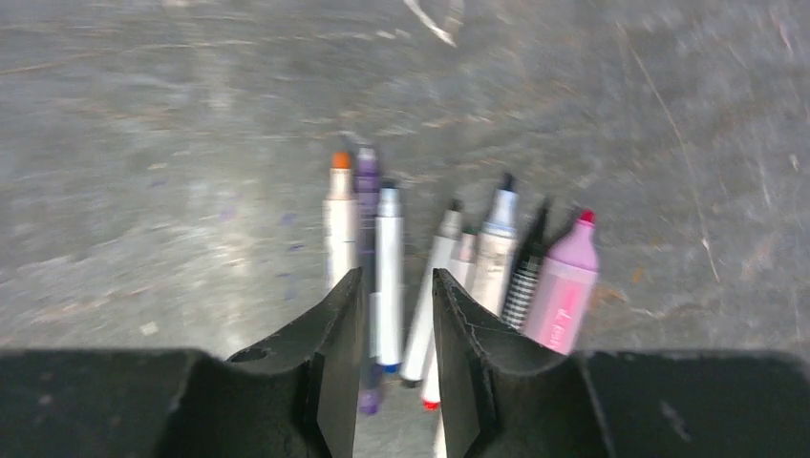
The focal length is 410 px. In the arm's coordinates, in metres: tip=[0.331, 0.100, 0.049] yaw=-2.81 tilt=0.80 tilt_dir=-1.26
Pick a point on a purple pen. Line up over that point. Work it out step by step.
Purple pen: at (367, 172)
Spot straight below the gripper: (397, 261)
Offset right in the picture ≈ -0.013 m
Offset up in the picture ≈ 0.039 m
Picture right, in the arm's axes = (cos(yaw), sin(yaw)) = (cos(-2.81), sin(-2.81)) = (-0.946, -0.326)
Picture up, in the arm's axes = (-sin(yaw), cos(yaw)) = (0.326, -0.946)
Move = offset right × picture right + offset up × picture up = -0.013 × (-0.946, -0.326) + 0.039 × (0.326, -0.946) = (0.025, -0.033) m
New position = tip + move = (0.331, 0.100) + (0.025, -0.033) = (0.356, 0.067) m
Distance to move = √(0.025² + (-0.033)²) = 0.041 m
Lined up already (within 0.02 m)? 0.041 ≥ 0.02, so no
